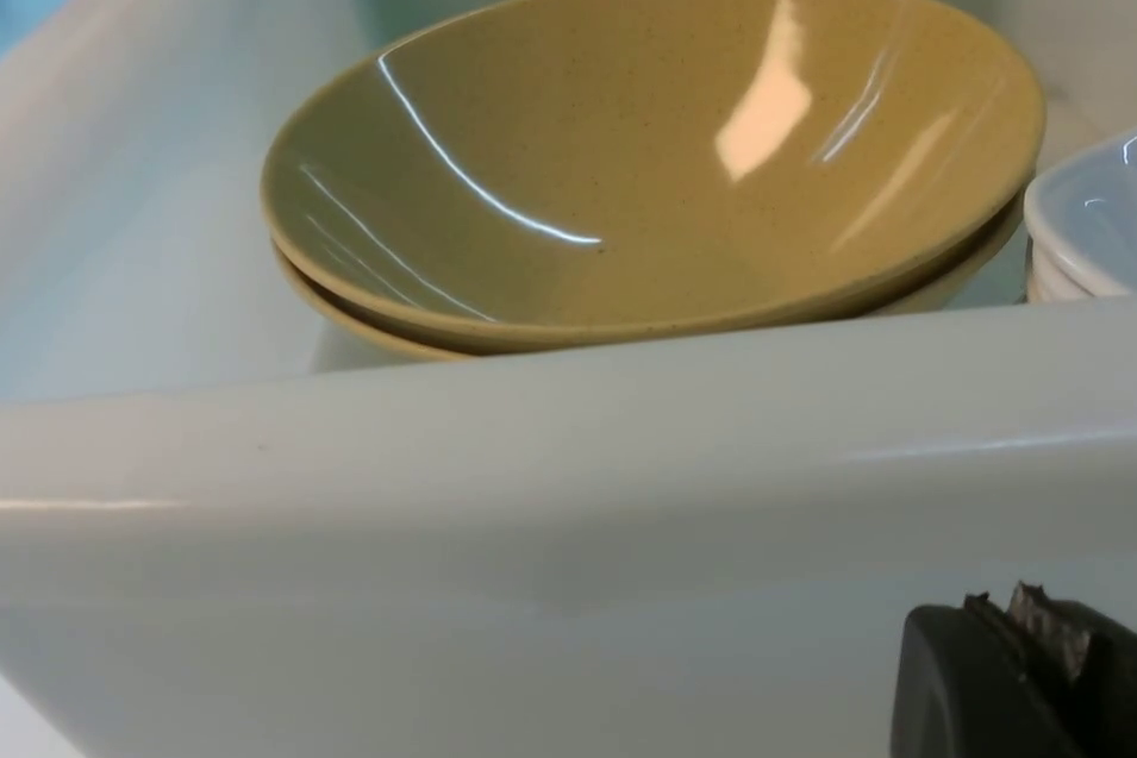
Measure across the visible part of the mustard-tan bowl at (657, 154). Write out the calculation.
Actual span ≈ 20.4 cm
Edges: (262, 196), (1044, 115)
Span in pixels = √((1044 − 262)² + (196 − 115)²) = 786 px
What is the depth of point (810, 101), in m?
0.371
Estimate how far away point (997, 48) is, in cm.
31.0
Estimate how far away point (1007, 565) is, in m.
0.141
